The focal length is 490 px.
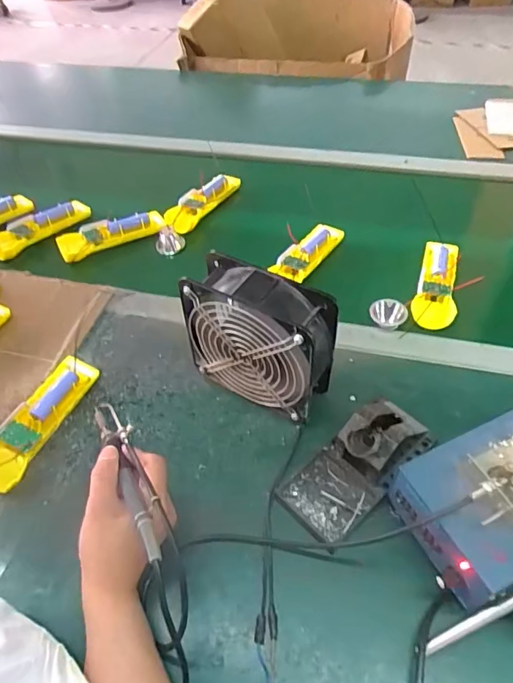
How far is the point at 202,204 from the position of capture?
720 mm

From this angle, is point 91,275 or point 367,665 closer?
point 367,665

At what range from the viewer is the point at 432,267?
638 mm

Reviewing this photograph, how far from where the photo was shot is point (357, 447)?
429 mm

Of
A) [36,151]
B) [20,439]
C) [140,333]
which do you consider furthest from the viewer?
[36,151]

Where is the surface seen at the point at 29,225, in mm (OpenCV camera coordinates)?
(-299, -152, 640)

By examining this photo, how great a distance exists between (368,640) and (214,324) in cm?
29.8

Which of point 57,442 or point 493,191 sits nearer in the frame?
point 57,442

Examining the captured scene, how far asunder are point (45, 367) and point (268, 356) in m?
0.251

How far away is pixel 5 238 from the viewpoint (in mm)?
625

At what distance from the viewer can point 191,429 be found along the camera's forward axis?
500mm

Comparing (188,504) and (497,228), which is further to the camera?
(497,228)

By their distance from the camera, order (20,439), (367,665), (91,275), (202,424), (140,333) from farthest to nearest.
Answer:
(91,275)
(140,333)
(202,424)
(20,439)
(367,665)

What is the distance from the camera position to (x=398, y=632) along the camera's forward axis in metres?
0.394

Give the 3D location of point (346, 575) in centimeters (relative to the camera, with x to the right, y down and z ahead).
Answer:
(7.8, 20.3, 41.7)

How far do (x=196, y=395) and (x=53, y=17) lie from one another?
1.753 meters

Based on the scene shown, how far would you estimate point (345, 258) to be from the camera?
2.415ft

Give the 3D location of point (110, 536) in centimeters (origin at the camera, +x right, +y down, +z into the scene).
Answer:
(-10.9, 14.6, 35.8)

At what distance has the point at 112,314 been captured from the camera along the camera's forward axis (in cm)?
59.0

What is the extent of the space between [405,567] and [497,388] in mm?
234

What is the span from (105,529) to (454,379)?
39.9 centimetres

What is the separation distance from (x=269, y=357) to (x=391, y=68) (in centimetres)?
102.0

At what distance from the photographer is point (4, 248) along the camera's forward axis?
24.55 inches
